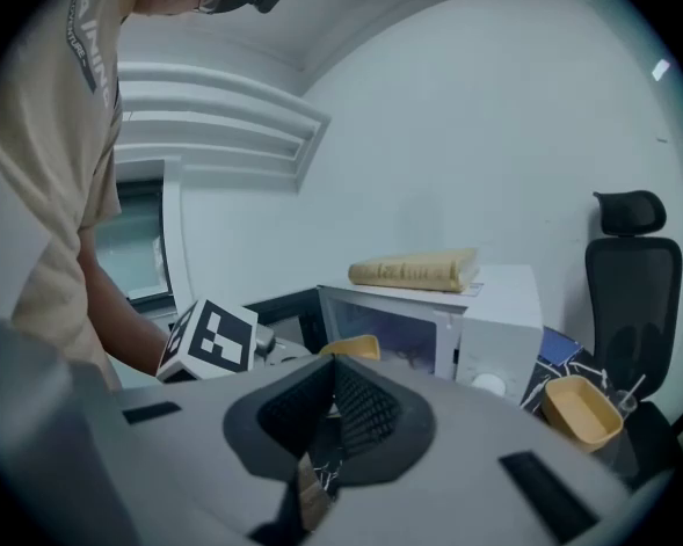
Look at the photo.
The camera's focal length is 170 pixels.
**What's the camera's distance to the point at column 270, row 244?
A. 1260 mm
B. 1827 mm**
A. 1260 mm

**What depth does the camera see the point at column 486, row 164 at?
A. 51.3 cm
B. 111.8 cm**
A. 51.3 cm

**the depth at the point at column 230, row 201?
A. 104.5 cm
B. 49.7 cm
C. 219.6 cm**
A. 104.5 cm

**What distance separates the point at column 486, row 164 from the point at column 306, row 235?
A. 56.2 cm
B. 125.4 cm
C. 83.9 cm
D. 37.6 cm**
B. 125.4 cm

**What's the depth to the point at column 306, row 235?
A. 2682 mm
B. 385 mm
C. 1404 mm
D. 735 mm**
C. 1404 mm

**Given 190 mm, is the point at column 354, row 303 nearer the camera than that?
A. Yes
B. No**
B. No

